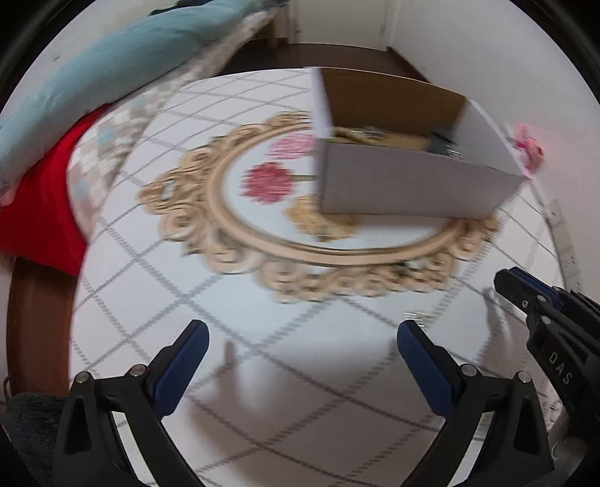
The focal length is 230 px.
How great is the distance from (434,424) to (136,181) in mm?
350

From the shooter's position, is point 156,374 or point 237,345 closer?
point 156,374

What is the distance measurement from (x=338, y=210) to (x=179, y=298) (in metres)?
0.134

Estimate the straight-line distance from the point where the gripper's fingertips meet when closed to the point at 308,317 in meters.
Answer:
0.015

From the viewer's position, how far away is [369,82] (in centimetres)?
16.4

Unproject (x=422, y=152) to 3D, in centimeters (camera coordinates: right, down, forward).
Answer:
(7.0, -5.9, 11.1)

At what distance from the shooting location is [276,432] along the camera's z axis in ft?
0.371

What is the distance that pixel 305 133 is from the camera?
213 mm

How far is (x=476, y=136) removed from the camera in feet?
0.537

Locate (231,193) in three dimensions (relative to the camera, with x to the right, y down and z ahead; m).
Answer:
(-0.059, -0.051, 0.182)

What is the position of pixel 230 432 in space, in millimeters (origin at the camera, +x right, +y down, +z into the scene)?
(-47, 116, 111)

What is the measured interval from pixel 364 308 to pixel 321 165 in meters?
0.095

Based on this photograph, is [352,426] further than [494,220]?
No

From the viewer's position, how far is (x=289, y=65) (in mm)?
1180

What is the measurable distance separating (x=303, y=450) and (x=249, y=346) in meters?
0.080

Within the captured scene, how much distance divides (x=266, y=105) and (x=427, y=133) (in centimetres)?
19.6

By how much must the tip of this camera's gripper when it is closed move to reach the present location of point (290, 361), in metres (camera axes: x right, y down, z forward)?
(-0.007, 0.032, 0.002)

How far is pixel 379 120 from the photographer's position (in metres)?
0.206

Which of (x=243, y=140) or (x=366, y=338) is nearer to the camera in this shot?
(x=366, y=338)

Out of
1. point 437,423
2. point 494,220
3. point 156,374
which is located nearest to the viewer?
point 156,374

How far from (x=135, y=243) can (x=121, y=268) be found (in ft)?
0.085

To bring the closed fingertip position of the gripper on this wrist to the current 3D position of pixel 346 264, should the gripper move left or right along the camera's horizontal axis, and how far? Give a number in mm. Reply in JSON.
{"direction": "right", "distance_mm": 31}

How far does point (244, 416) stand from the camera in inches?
4.60

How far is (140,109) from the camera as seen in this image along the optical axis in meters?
0.248

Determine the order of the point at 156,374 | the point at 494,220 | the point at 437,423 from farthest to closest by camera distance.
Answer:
the point at 494,220 > the point at 437,423 > the point at 156,374

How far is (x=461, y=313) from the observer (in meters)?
0.142

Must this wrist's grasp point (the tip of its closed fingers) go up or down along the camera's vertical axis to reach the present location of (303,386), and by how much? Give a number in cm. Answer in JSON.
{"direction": "down", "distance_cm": 4.7}
